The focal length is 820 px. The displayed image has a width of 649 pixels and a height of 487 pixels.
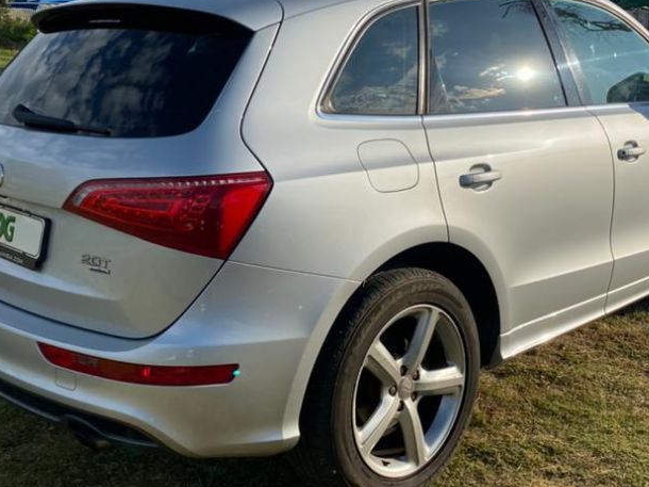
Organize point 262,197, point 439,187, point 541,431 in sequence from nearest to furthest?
point 262,197 < point 439,187 < point 541,431

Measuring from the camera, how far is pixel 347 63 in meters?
2.53

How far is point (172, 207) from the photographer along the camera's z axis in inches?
84.1

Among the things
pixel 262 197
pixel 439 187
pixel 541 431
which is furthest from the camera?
pixel 541 431

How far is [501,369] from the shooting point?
3.73m

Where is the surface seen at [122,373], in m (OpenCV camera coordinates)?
(-0.53, 0.34, 2.20)

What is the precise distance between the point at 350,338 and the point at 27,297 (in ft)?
3.13

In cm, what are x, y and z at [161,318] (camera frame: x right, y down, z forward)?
(-43, 20, 219)

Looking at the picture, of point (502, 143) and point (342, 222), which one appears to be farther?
point (502, 143)

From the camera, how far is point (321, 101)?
2430mm

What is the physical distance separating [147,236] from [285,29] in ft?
2.46

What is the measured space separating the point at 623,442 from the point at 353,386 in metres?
1.25

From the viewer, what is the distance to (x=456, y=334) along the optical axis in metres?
2.77

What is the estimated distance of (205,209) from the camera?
2.13m

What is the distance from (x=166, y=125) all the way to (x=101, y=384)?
72cm

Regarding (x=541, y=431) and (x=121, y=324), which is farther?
(x=541, y=431)

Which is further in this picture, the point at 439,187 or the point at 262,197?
the point at 439,187

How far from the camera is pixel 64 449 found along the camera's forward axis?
3129 millimetres

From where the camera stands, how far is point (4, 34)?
41.0 meters

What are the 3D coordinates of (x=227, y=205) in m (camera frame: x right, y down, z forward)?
(-0.25, -0.10, 2.13)

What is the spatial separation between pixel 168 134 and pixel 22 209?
54 centimetres

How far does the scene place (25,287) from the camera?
245cm

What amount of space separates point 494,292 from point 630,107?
123 cm
